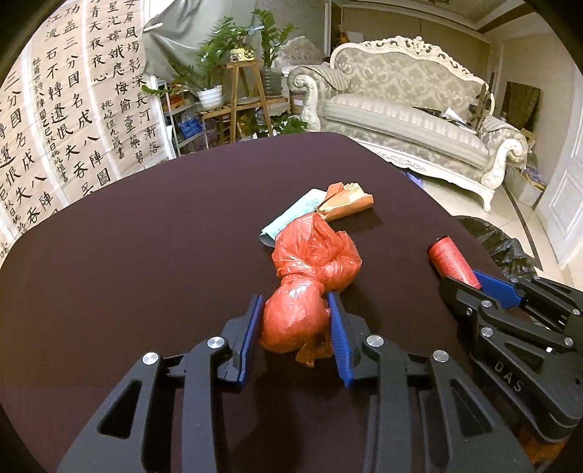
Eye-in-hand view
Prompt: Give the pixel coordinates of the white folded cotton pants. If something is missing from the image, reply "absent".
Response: absent

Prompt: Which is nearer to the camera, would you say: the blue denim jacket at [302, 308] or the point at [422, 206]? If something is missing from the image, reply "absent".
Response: absent

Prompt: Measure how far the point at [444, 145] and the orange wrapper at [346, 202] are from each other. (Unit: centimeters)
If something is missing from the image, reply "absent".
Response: 148

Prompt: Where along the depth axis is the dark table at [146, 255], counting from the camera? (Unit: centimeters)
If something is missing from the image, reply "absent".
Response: 16

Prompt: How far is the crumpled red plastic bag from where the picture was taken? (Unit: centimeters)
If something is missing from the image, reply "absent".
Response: 12

